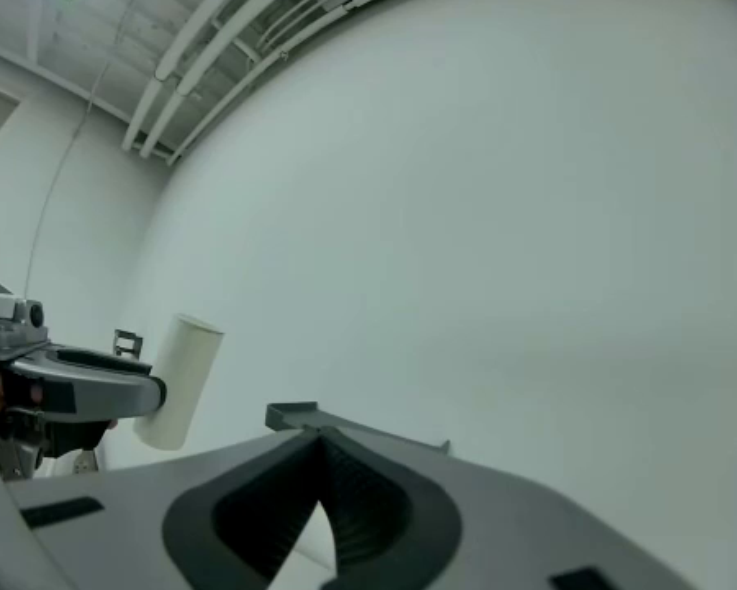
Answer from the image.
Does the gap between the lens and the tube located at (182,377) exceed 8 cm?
Yes.

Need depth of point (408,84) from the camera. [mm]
435 mm from the camera.

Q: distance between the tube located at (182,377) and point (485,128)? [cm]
About 47.0 cm.

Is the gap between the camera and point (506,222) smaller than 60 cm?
Yes.

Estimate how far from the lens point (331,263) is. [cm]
37.6 cm, roughly.

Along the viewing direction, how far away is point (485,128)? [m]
Maybe 0.323 m.

